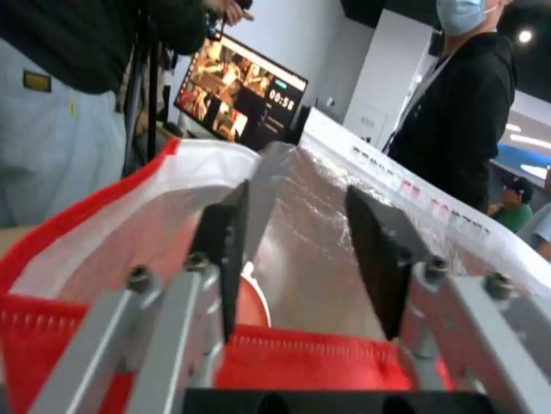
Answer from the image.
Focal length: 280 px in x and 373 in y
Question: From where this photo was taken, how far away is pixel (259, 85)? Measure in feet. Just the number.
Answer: 4.5

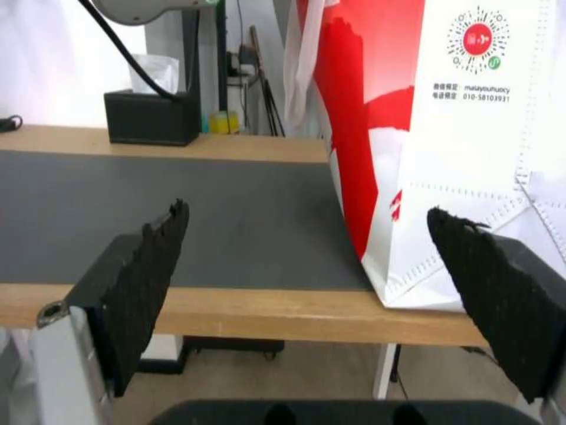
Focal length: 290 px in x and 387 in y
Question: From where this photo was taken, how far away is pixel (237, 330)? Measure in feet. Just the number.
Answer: 0.9

